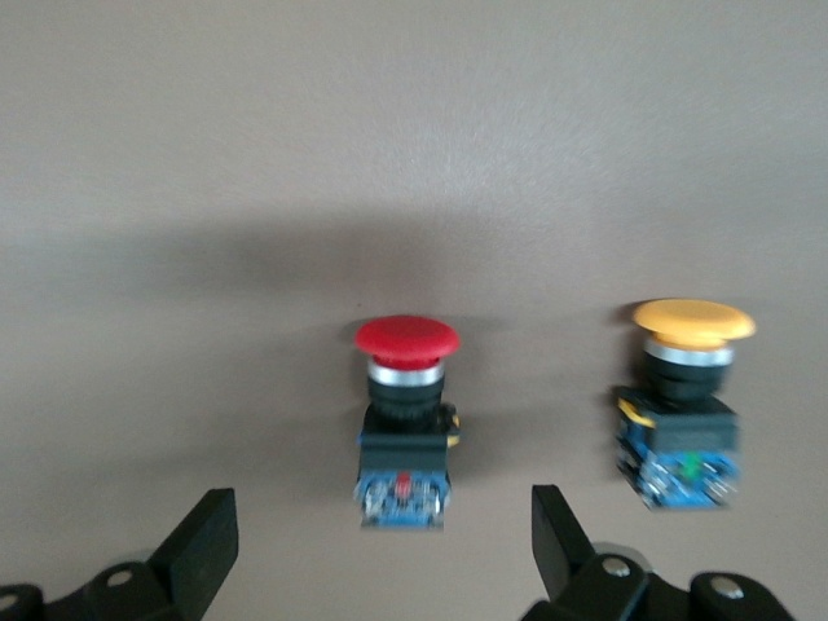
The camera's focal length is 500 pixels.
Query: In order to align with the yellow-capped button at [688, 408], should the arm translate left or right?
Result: right
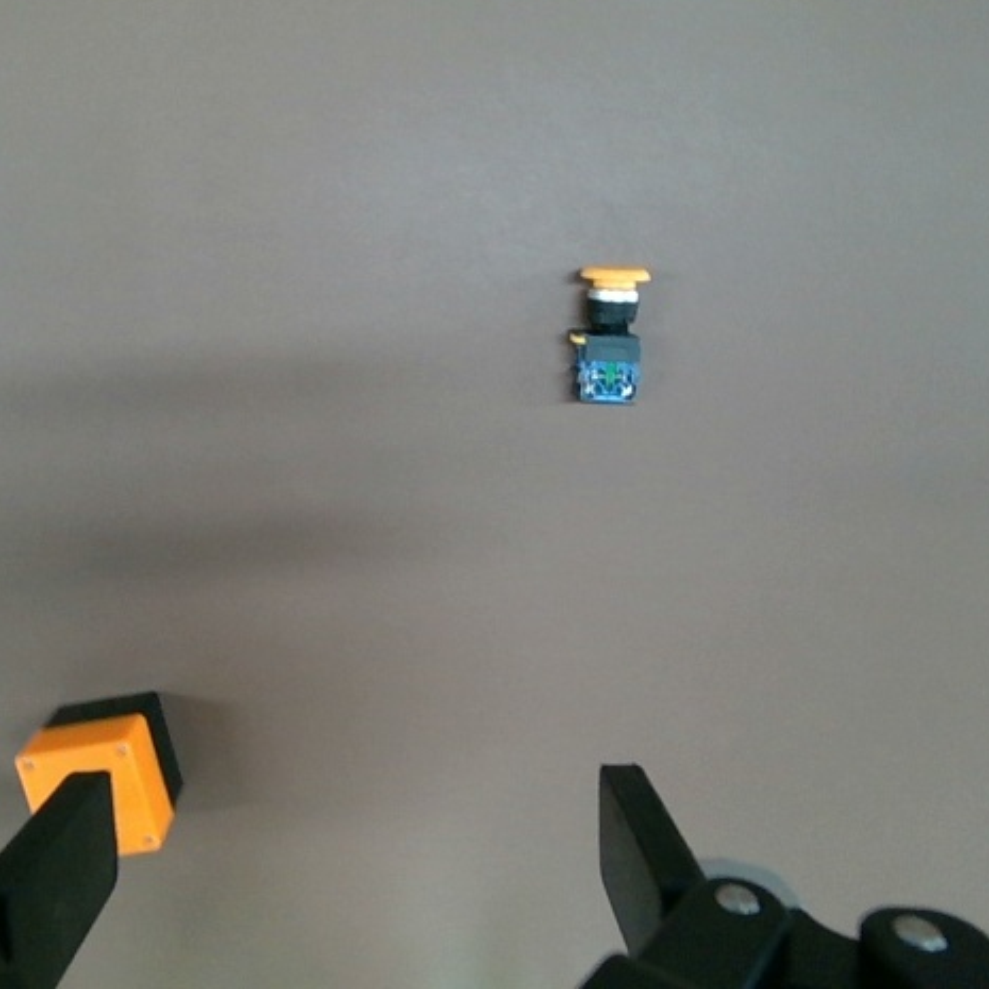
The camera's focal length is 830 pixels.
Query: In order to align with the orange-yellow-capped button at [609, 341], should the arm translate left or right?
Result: right
